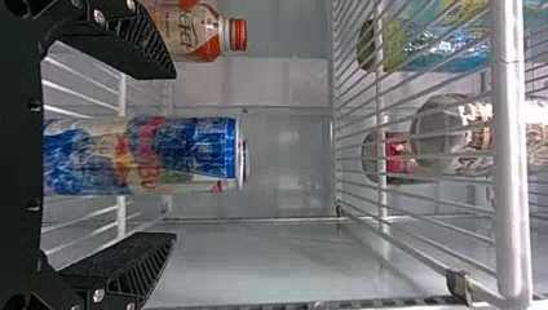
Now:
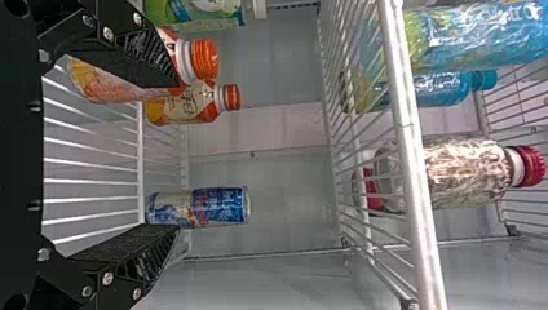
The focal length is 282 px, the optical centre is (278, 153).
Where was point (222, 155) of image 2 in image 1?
[212, 108]
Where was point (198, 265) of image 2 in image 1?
[179, 226]
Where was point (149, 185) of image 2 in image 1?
hidden
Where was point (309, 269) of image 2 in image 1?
[309, 236]
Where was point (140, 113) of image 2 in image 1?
hidden
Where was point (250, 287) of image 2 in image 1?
[250, 252]
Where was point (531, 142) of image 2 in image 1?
hidden
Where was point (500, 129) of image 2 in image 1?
hidden
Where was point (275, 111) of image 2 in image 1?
[276, 64]
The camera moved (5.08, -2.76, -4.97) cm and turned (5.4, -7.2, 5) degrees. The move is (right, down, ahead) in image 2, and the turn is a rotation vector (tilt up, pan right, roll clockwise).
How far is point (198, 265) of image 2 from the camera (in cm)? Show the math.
Match in image 1: (179, 226)
Lens distortion: small
Corrected for the turn = (179, 226) rotated by (-5.4, 7.2, -5) degrees = (223, 259)
Shift in x = 223 − 198 = 25 px
Pixels from centre = 223 − 278 = -55 px
Depth = (focal length × move right − pixels from centre × move ahead) / shift = (282 × 5.08 − (-55) × (-4.97)) / 25 = (1432.56 − 273.35) / 25 = 1159.21 / 25 = 46.4 cm
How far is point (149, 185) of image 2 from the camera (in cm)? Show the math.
Match in image 1: hidden, so can't triangulate
Depth by eye ≈ 51.7 cm
